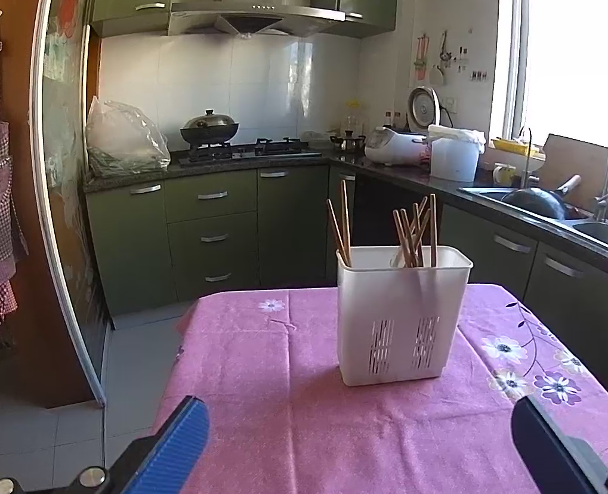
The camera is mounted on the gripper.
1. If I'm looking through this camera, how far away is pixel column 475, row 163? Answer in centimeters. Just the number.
137.4
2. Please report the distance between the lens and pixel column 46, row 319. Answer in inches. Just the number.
42.9
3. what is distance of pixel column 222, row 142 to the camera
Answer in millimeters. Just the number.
1914
